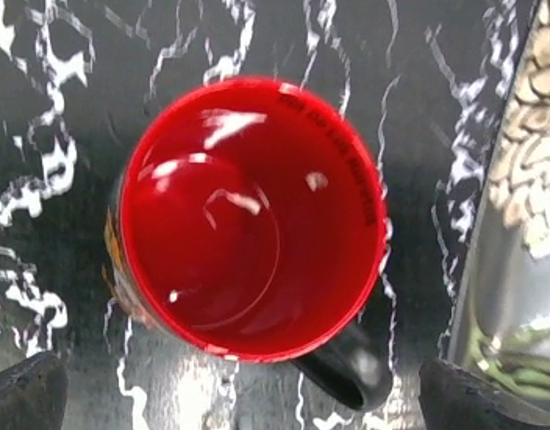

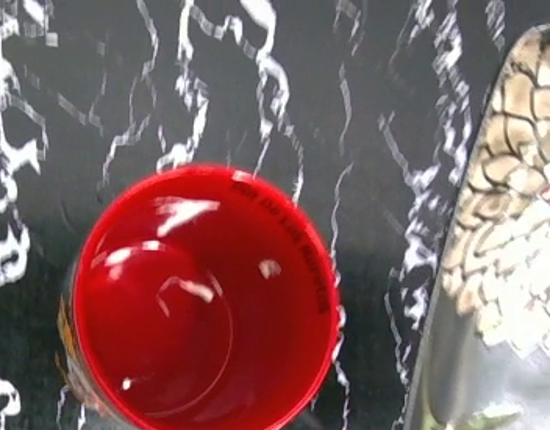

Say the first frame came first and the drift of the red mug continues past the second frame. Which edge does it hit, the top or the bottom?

The bottom.

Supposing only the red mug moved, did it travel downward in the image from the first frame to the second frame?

Yes.

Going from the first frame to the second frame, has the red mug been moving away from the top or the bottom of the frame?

The top.

